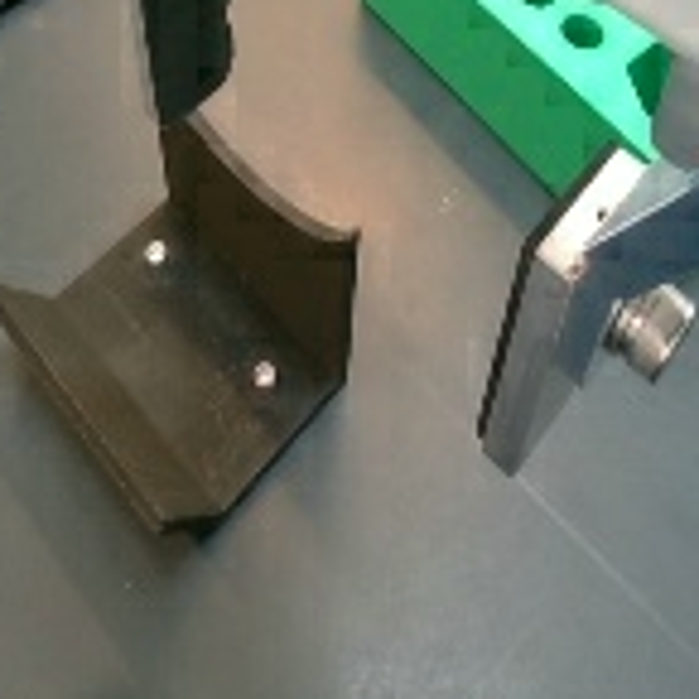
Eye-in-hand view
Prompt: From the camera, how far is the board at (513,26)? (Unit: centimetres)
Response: Looks like 38.4 centimetres.

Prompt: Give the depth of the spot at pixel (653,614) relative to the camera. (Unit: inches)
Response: About 11.9 inches from the camera.

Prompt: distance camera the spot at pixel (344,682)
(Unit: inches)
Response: I'd estimate 11.1 inches.

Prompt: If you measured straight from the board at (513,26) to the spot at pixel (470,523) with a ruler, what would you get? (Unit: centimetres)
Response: About 19.1 centimetres.

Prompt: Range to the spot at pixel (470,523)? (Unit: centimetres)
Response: Approximately 31.5 centimetres.

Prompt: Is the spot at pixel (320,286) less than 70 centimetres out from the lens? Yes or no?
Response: yes

